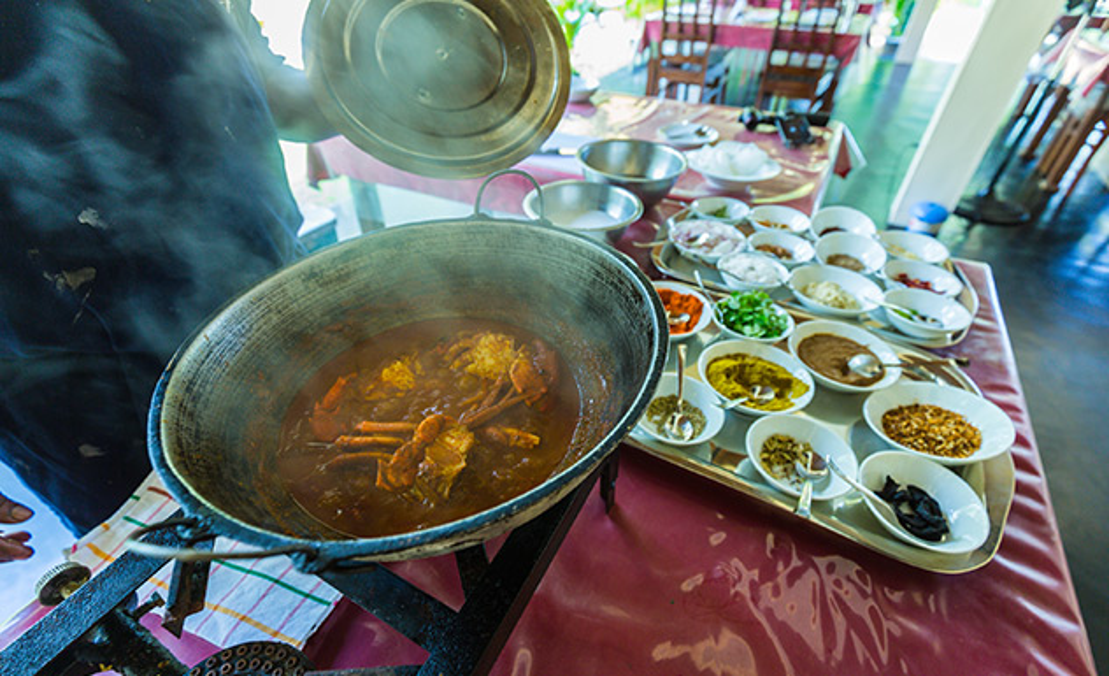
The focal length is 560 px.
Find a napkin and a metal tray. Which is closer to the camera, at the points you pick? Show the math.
Napkin: pixel (228, 580), depth: about 42.2 cm
Metal tray: pixel (862, 443), depth: about 49.4 cm
Depths: 42.2 < 49.4
Answer: napkin
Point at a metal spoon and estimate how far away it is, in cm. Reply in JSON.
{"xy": [876, 366], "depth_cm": 54.1}
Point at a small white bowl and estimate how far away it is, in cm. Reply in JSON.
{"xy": [951, 402], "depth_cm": 50.2}
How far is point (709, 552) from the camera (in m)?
0.429
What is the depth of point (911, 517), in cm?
42.1
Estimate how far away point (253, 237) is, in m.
0.494
